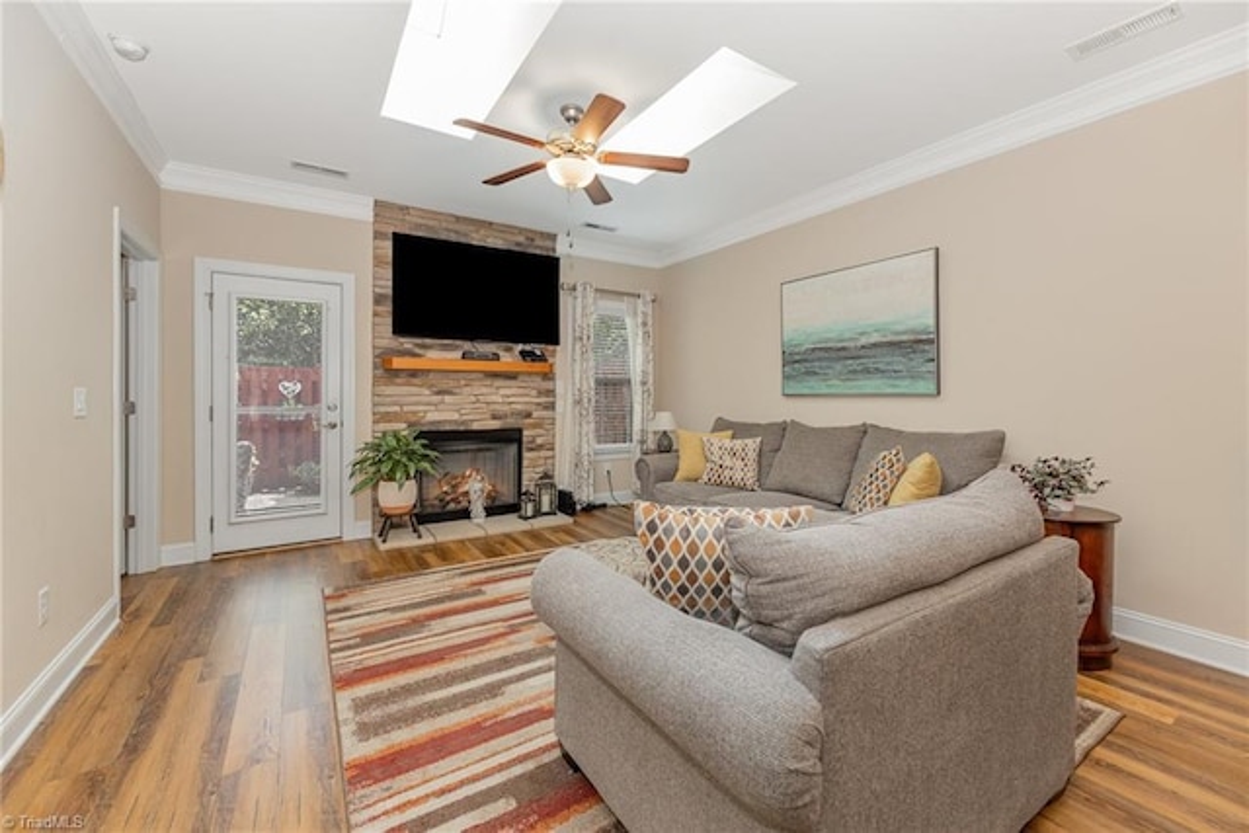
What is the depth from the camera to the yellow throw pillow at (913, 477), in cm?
299.4
